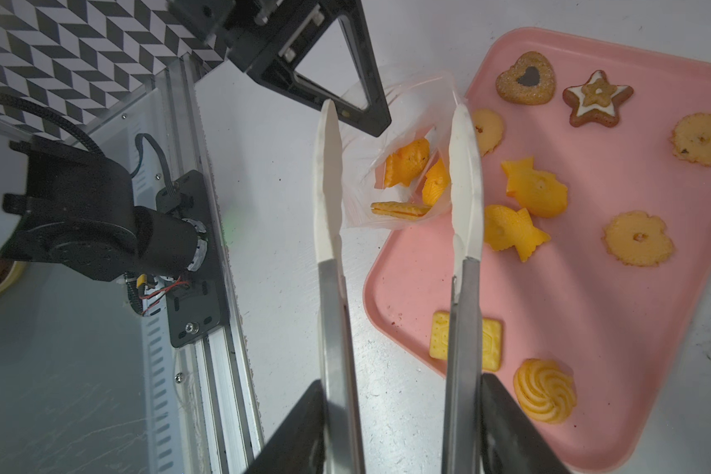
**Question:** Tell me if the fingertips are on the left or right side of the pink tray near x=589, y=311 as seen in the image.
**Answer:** left

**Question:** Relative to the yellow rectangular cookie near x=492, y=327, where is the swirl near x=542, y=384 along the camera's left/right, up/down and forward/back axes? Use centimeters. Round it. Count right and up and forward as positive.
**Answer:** [3, -3, -2]

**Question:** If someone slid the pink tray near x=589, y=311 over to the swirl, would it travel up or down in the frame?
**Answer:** down

